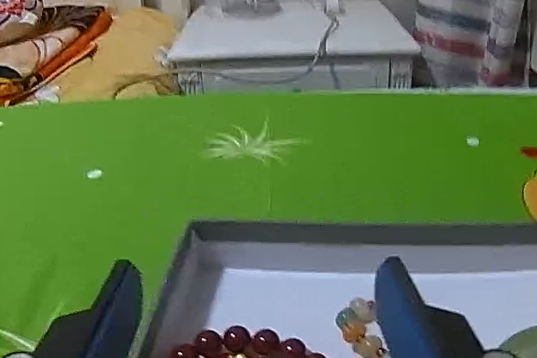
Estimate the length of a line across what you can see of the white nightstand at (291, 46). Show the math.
True size: about 52.5 cm
Edge pixels: (168, 51), (415, 42)
Size in pixels = sqrt((415 - 168)^2 + (51 - 42)^2) = 247 px
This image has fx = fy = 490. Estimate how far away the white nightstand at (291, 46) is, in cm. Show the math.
Distance = focal length * true size / size in pixels = 490 * 52.5 / 247 = 104.1 cm
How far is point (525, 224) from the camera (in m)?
0.215
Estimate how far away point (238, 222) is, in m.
0.232
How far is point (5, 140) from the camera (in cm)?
38.0
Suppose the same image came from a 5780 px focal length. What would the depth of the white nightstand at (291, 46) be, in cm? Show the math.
Distance = focal length * true size / size in pixels = 5780 * 52.5 / 247 = 1228.5 cm
